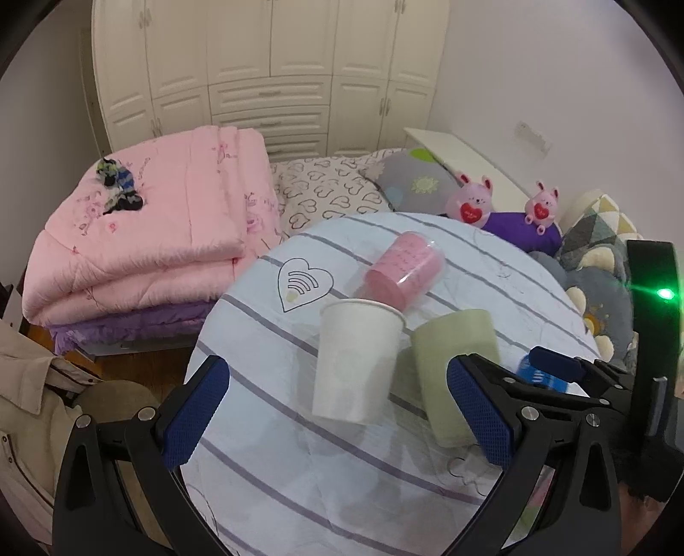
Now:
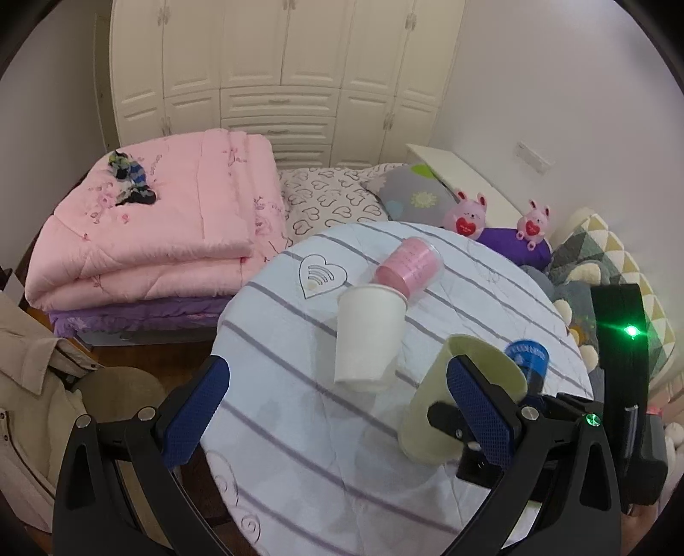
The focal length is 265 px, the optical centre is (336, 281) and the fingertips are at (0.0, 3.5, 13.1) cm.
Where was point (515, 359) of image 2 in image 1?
[533, 376]
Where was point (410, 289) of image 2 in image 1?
[406, 296]
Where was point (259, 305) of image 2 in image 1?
[232, 322]
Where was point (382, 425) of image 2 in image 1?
[372, 459]
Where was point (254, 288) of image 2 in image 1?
[227, 302]
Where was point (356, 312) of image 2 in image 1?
[339, 332]
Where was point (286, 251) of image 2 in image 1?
[265, 255]
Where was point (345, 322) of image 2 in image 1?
[327, 345]
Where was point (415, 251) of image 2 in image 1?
[411, 249]
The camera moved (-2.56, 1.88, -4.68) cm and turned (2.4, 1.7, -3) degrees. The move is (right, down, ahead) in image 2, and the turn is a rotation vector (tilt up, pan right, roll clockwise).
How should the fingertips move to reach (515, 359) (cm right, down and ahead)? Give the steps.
Match in image 1: (533, 376)
Lens distortion: too large to triangulate
Depth by eye ≈ 23.2 cm
Right of the camera ≈ 19.7 cm
Down from the camera ≈ 8.5 cm
From the fingertips = (right, down, depth) − fingertips = (19.7, 8.5, 23.2) − (0.0, 3.5, 13.1) = (19.7, 5.0, 10.1) cm
Between the fingers? no
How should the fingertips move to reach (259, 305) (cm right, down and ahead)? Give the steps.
Match in image 1: (232, 322)
Lens distortion: too large to triangulate
Depth by eye ≈ 29.3 cm
Right of the camera ≈ -8.8 cm
Down from the camera ≈ 2.7 cm
From the fingertips = (right, down, depth) − fingertips = (-8.8, 2.7, 29.3) − (0.0, 3.5, 13.1) = (-8.8, -0.8, 16.2) cm
Between the fingers? no
